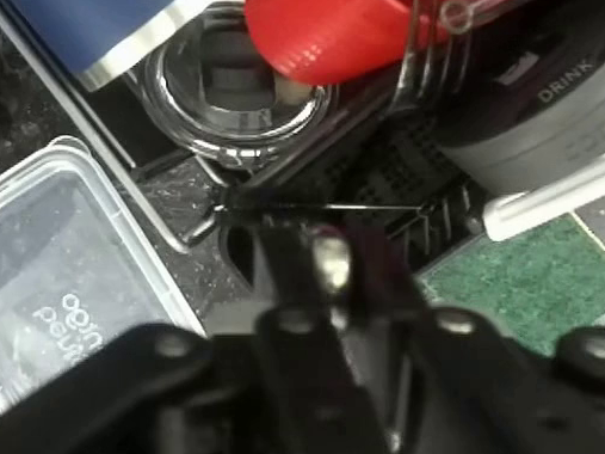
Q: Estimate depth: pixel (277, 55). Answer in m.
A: 0.335 m.
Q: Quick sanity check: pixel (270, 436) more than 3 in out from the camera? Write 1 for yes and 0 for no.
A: 1
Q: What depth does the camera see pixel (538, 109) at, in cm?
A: 26.6 cm.
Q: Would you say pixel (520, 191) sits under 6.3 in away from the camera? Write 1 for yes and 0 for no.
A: 0
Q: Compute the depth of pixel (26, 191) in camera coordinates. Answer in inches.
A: 21.2 in.
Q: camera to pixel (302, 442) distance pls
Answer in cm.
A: 9.6 cm.
